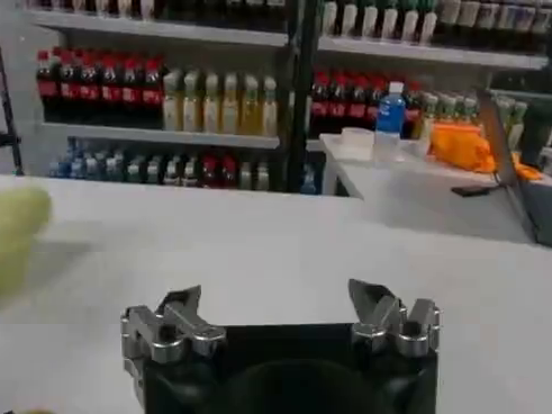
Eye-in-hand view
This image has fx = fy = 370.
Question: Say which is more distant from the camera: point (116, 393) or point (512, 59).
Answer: Point (512, 59).

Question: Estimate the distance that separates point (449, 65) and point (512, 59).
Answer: 28 cm.

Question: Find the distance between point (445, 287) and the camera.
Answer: 47 cm.

